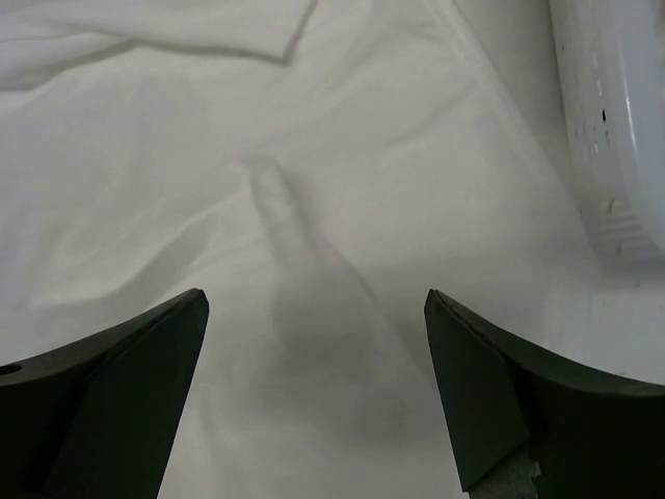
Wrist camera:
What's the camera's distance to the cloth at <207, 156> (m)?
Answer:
about 0.219 metres
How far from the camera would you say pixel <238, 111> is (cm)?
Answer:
about 21.7 centimetres
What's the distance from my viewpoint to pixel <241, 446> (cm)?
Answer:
about 22.6 centimetres
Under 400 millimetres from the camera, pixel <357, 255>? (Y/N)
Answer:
Y
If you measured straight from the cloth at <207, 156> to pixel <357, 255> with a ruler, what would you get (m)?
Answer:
about 0.097 metres
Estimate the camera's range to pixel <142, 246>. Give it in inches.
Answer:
about 8.8 inches
